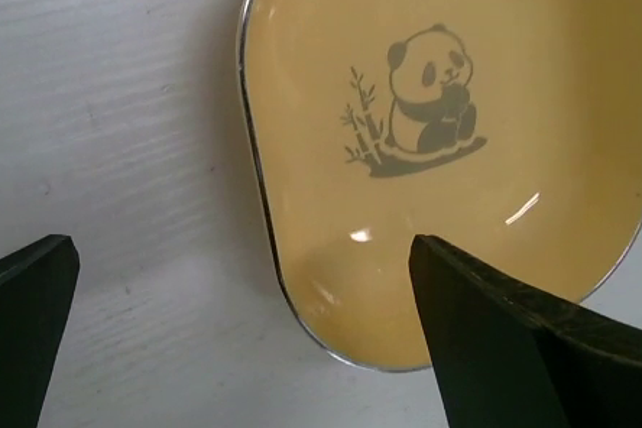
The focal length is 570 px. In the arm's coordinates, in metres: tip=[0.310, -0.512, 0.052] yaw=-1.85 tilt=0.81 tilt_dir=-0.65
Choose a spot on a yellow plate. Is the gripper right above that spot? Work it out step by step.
Yellow plate: pixel (447, 35)
Going straight down, the gripper lands at: (211, 224)
Error right in the picture: about 0.080 m
Error up in the picture: about 0.058 m
Picture right, in the arm's axes = (cos(yaw), sin(yaw)) = (cos(-1.85), sin(-1.85)) = (-0.276, -0.961)
Picture up, in the arm's axes = (-sin(yaw), cos(yaw)) = (0.961, -0.276)
Move = error right * picture right + error up * picture up = 0.080 * (-0.276, -0.961) + 0.058 * (0.961, -0.276) = (0.034, -0.093) m
Target = tip + move = (0.310, -0.512) + (0.034, -0.093) = (0.344, -0.605) m
Length of the move = sqrt(0.034^2 + (-0.093)^2) = 0.099 m
Lined up (within 0.02 m)? 0.099 >= 0.02, so no
